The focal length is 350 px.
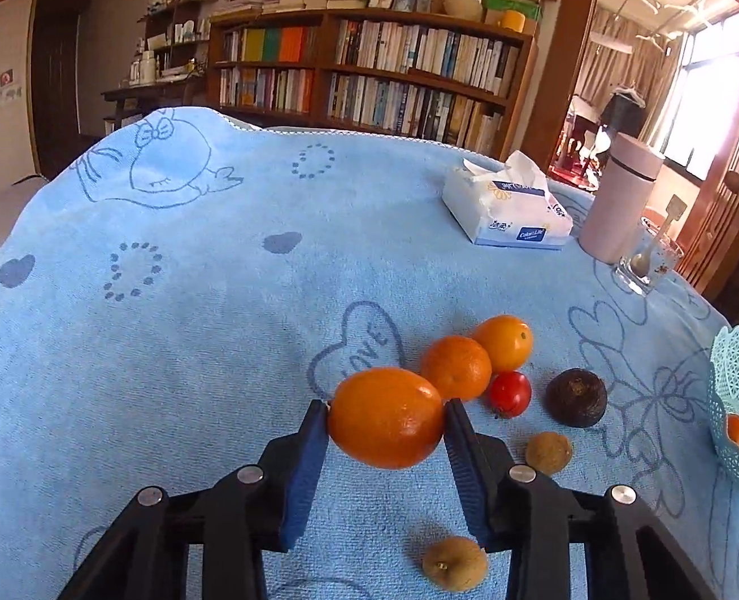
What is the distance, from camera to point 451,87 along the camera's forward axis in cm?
106.6

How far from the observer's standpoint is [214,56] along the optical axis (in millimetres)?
1444

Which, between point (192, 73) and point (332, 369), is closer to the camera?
point (332, 369)

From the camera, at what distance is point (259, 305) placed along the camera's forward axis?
0.22 meters

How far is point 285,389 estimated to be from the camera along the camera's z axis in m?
0.18

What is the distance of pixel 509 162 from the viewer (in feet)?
1.20

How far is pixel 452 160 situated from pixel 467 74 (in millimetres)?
909

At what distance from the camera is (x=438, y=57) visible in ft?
3.44

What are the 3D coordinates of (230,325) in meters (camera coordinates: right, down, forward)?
(-0.088, 0.015, 0.207)

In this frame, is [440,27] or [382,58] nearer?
[440,27]

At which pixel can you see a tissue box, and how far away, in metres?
(508, 212), 0.308 metres

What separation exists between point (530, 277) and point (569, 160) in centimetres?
301.7

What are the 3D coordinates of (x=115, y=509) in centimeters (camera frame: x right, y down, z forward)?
(-12.5, 9.8, 11.0)

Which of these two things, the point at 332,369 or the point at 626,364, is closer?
the point at 332,369

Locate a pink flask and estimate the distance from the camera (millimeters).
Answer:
(624,204), 309 millimeters

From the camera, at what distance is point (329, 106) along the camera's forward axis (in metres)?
1.38

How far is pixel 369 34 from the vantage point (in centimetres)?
111.1

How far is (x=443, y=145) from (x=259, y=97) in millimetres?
1512

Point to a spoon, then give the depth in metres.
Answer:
[647, 266], 0.315 metres

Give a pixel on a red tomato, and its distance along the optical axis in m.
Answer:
(509,394), 0.181 m

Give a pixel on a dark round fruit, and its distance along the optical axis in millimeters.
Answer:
(576, 397), 181 millimeters
